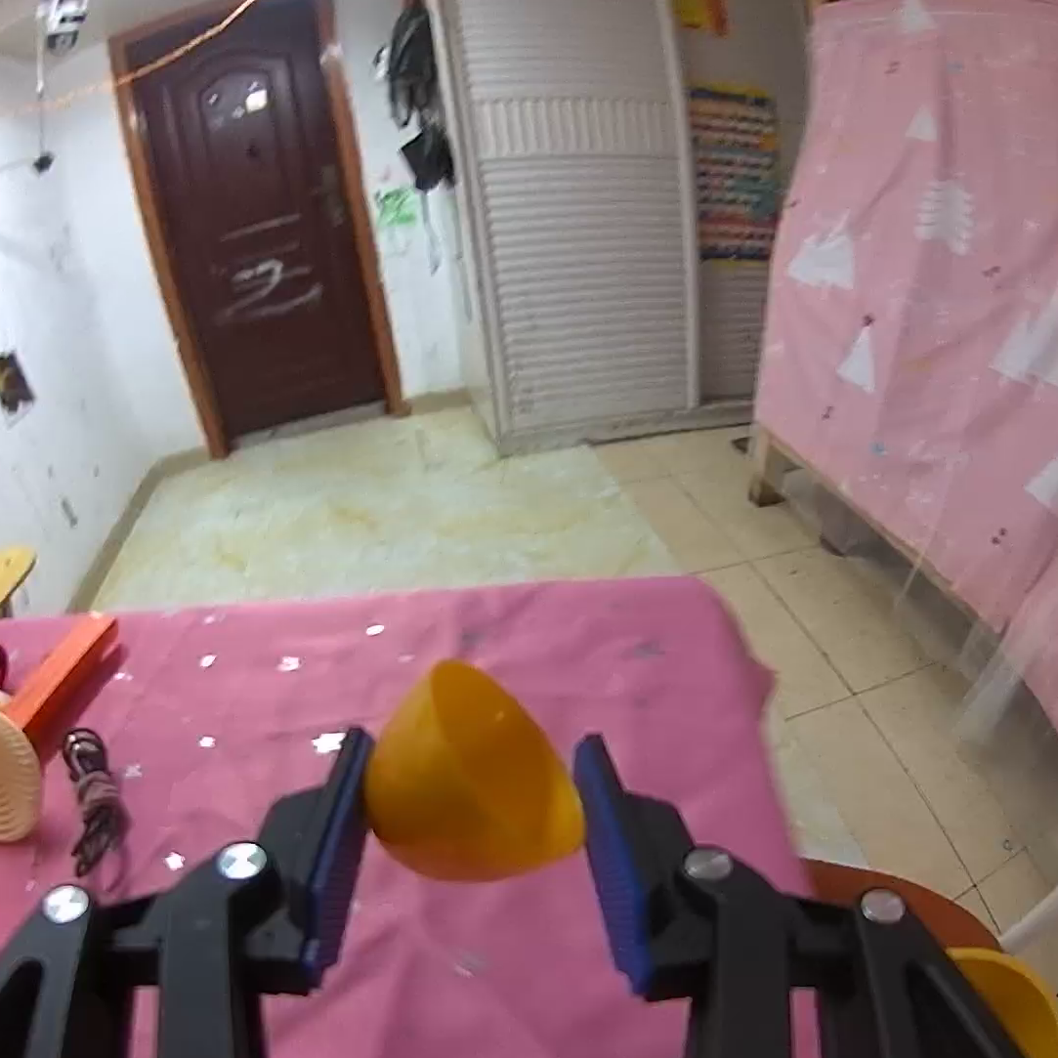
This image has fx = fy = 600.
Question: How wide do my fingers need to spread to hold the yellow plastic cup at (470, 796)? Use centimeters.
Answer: 3.6 cm or so.

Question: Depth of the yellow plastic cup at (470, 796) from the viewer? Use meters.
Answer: Roughly 0.089 m.

